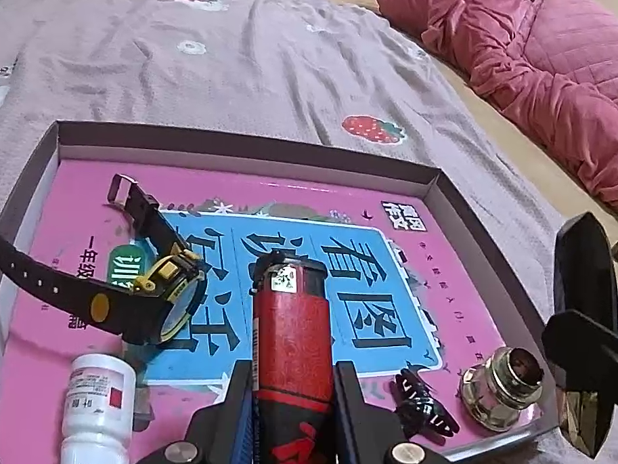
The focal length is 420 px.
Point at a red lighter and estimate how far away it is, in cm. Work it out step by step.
Position in the image: (295, 383)
Endpoints: (255, 394), (333, 394)
Apparent span = 333 - 255 = 78 px
Actual span: about 2.1 cm
Distance from the camera = focal length * actual span / apparent span = 420 * 2.1 / 78 = 11.3 cm
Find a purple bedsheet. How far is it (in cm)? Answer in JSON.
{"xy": [166, 64], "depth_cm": 38.6}
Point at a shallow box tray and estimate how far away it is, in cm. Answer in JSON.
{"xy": [234, 143], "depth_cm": 27.9}
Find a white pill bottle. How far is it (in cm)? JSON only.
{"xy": [95, 413], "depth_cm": 12.6}
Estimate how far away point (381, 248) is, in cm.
28.1
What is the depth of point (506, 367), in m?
0.19
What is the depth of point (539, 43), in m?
0.73
